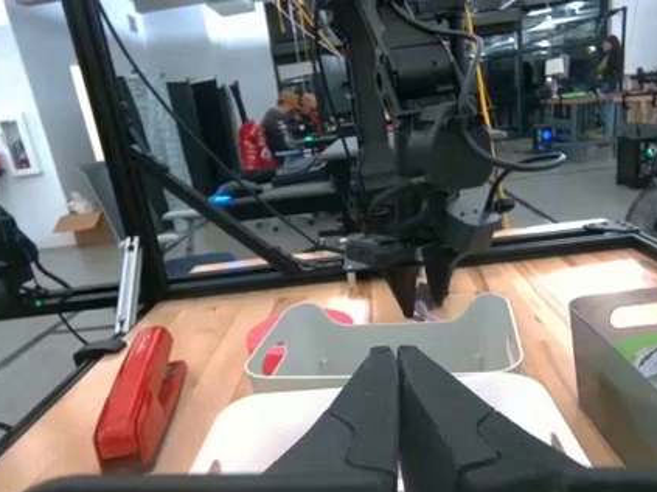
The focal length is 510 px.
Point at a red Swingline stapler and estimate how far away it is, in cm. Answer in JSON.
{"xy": [140, 404], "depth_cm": 40.9}
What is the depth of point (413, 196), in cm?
50.8
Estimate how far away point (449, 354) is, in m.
0.456
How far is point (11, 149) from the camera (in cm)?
450.6
